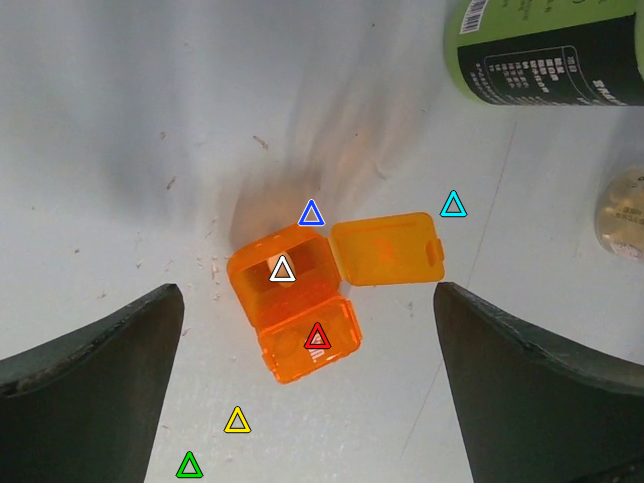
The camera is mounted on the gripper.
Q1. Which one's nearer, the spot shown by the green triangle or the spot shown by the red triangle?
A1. The spot shown by the red triangle.

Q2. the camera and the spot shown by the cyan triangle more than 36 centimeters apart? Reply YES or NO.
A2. NO.

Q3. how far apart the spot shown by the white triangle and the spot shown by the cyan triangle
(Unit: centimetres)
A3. 9.1 centimeters.

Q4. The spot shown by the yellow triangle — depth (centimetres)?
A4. 20.0 centimeters.

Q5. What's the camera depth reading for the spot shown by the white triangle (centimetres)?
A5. 17.0 centimeters.

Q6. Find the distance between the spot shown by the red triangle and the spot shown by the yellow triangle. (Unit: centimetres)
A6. 6.5 centimeters.

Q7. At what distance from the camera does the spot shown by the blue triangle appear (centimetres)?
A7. 18.3 centimeters.

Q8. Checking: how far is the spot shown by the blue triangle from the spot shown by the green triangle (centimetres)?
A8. 13.0 centimeters.

